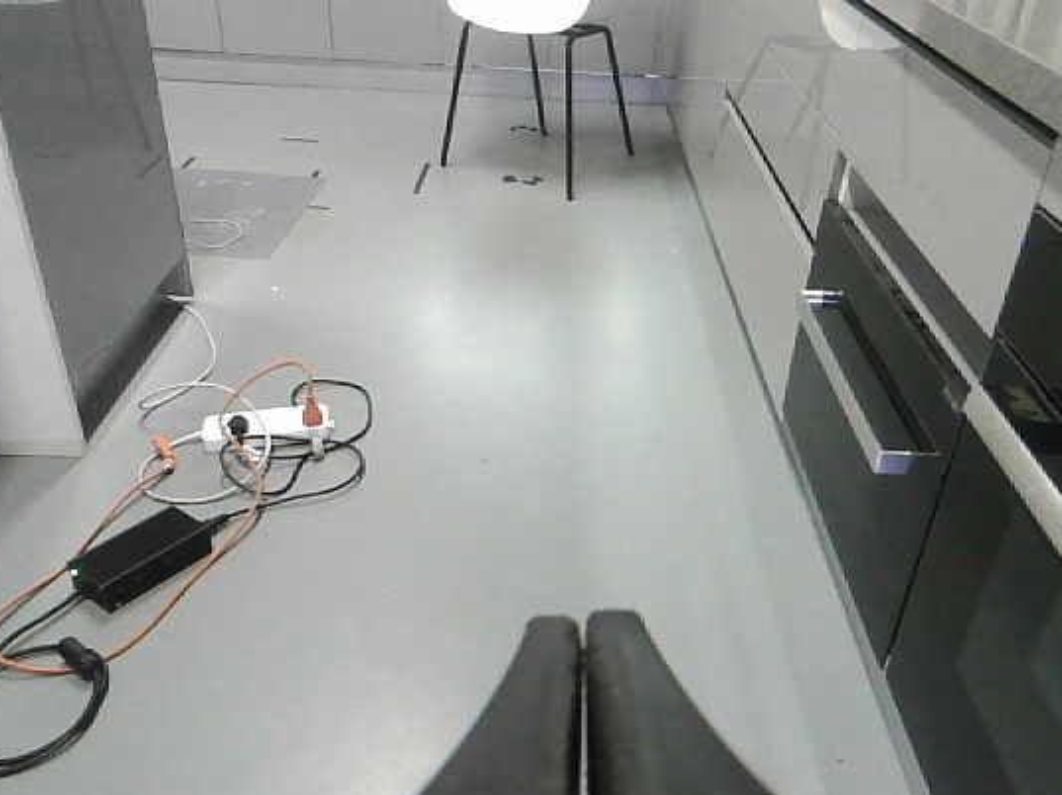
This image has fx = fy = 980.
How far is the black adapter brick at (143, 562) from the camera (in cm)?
150.2
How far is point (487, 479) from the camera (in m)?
1.694
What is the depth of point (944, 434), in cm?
104.0
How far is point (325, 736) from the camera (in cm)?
121.5
